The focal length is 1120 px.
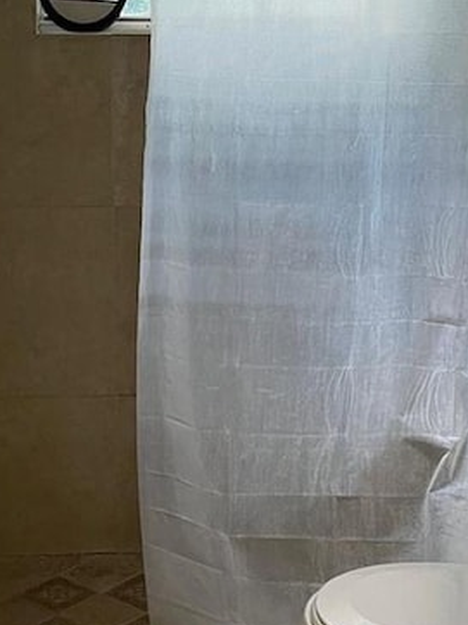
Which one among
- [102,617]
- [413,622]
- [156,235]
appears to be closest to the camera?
[413,622]

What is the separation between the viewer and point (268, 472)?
2.24 metres

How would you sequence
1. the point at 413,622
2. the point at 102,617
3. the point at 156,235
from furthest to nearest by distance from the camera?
the point at 102,617 → the point at 156,235 → the point at 413,622

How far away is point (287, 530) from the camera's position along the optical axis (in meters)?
2.28

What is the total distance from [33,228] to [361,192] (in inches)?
36.7

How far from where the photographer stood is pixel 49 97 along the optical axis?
2655 mm

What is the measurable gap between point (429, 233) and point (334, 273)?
197mm

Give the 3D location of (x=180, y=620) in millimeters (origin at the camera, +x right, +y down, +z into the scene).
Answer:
(-110, 632, 2283)

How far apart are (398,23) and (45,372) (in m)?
1.26

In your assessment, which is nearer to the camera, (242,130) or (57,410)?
(242,130)

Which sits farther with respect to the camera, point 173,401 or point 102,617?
point 102,617

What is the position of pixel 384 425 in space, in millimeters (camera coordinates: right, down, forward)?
(299, 226, 2254)

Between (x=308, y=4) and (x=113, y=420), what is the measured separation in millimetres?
1243

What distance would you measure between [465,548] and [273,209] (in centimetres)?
81

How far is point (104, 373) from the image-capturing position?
283 centimetres

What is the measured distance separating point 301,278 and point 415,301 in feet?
0.76

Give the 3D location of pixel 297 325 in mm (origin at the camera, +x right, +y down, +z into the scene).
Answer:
(123, 26, 2187)

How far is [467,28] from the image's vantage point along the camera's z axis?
2102 mm

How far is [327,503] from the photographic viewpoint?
7.48ft

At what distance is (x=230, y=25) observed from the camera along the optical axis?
2055 millimetres

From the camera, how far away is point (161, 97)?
207 cm

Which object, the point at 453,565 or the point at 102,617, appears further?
the point at 102,617

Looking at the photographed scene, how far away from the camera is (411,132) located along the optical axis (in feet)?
7.00
